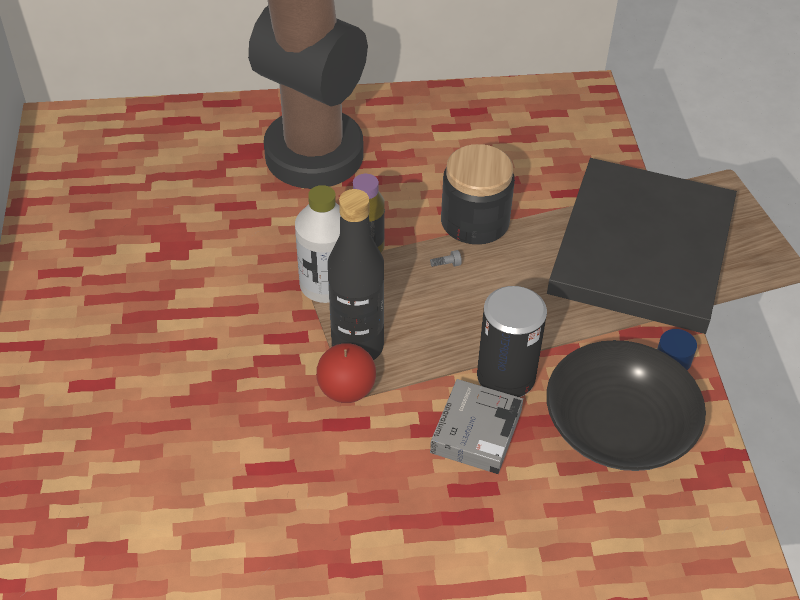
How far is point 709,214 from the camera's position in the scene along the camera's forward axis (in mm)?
1434

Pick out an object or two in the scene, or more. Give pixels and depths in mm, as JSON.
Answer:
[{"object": "can", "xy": [511, 340], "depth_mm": 1195}, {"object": "box", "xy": [476, 426], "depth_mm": 1226}]

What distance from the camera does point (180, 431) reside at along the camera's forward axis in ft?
4.092

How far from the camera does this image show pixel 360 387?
4.053 ft

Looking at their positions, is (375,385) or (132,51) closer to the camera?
(375,385)

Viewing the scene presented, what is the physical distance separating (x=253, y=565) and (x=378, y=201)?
1.484 feet

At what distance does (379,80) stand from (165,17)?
0.323 m

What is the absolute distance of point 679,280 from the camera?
4.465 ft

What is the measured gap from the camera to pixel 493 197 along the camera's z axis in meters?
1.370

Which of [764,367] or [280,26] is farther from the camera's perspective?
[764,367]

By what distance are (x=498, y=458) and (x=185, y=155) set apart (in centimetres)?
62.5

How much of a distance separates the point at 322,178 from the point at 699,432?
22.70 inches

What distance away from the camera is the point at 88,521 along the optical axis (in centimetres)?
117.4

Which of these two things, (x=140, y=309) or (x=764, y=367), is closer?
(x=140, y=309)

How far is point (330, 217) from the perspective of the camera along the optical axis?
1.283 meters

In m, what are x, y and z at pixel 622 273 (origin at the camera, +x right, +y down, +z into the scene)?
(0.264, -0.031, 1.367)

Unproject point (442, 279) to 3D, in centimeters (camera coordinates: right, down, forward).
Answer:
(5.1, -2.5, 139.2)

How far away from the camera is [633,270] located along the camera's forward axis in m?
1.370
